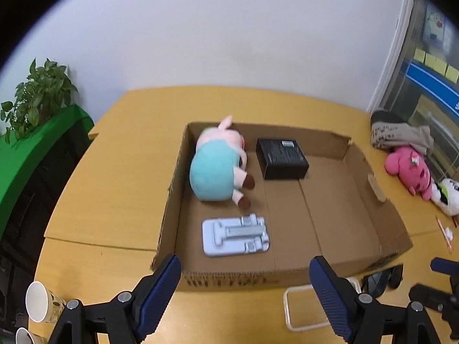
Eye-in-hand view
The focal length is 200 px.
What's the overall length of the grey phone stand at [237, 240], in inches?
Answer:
Somewhere around 4.2 in.
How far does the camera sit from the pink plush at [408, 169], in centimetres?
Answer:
47.2 cm.
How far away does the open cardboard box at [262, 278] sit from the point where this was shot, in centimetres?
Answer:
23.9 cm or so.
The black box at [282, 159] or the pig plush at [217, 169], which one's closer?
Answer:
The nearer one is the pig plush.
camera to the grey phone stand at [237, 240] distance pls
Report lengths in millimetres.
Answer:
Around 315 mm.
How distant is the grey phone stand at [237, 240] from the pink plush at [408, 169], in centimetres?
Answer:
approx 58.7 cm
